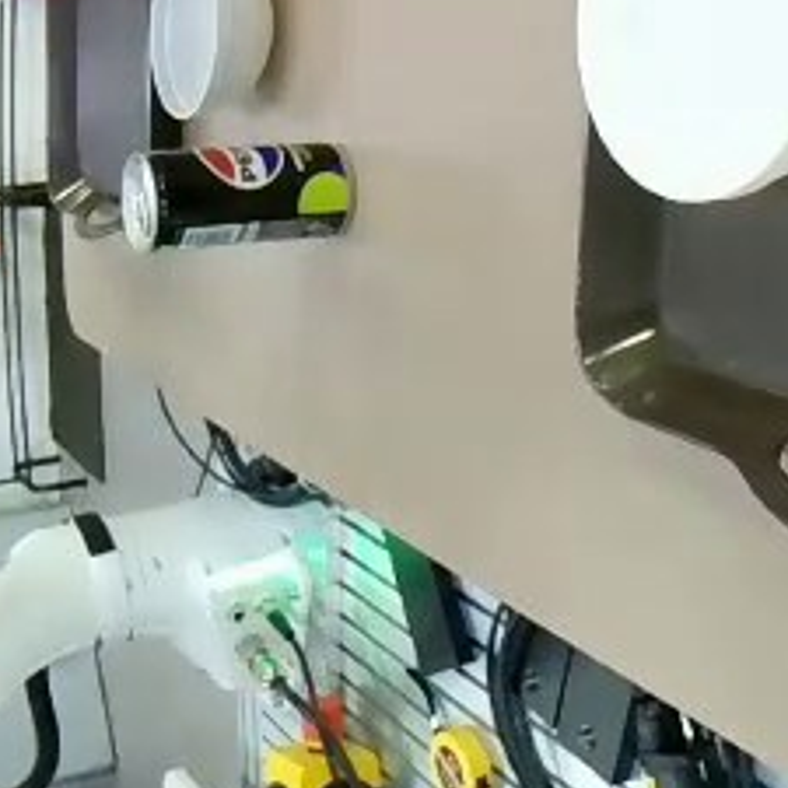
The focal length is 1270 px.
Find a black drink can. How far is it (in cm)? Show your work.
Position in the image: (236, 197)
Edges: (122, 203), (353, 187)
Apparent span = sqrt((353 - 122)^2 + (203 - 187)^2) = 232 px
Actual span: about 12.3 cm
Depth = focal length * actual span / apparent span = 1270 * 12.3 / 232 = 67.3 cm
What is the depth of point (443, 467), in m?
0.632
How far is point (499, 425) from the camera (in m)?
0.585
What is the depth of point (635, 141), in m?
0.389
